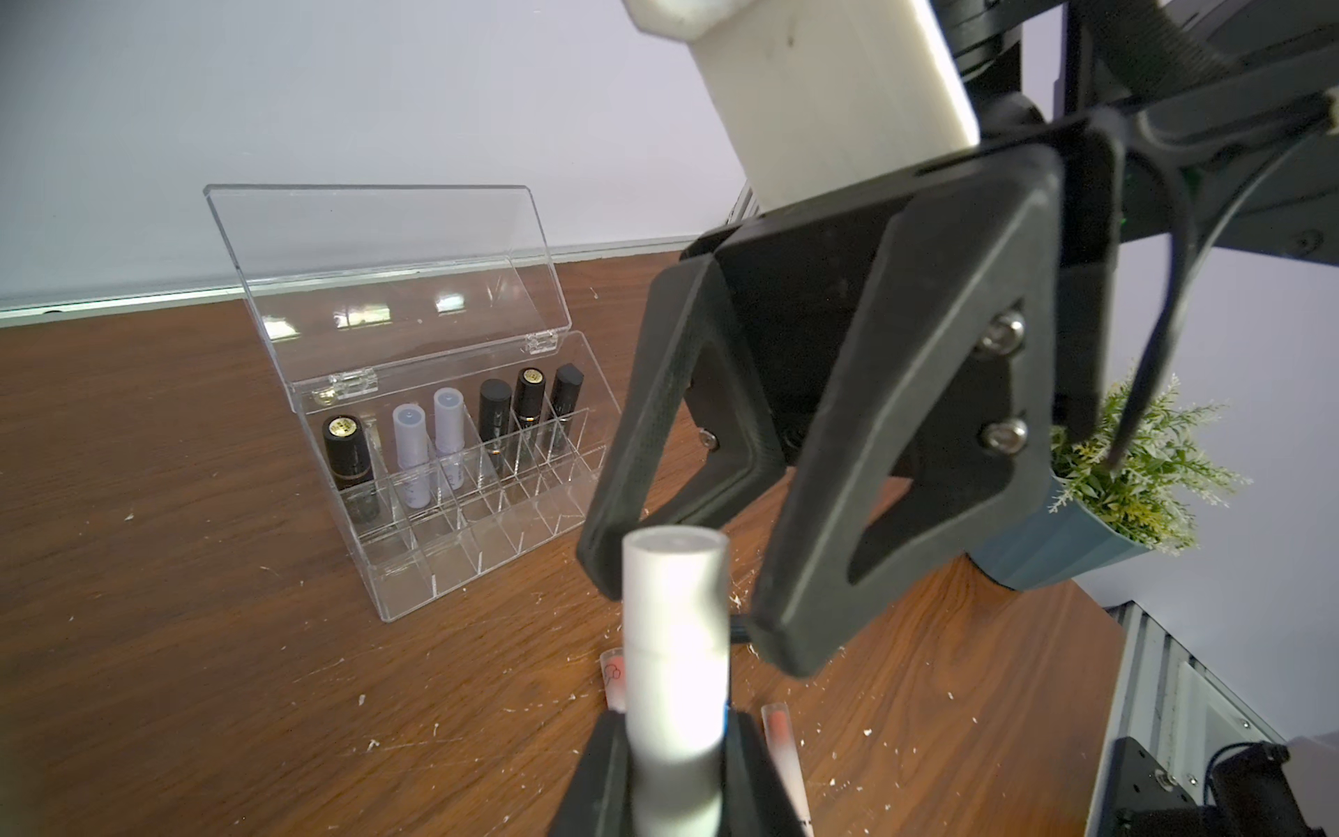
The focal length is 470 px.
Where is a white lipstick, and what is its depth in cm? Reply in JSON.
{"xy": [674, 630], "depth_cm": 7.3}
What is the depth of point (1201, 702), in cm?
49.3
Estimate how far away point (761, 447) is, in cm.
13.6
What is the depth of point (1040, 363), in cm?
8.7
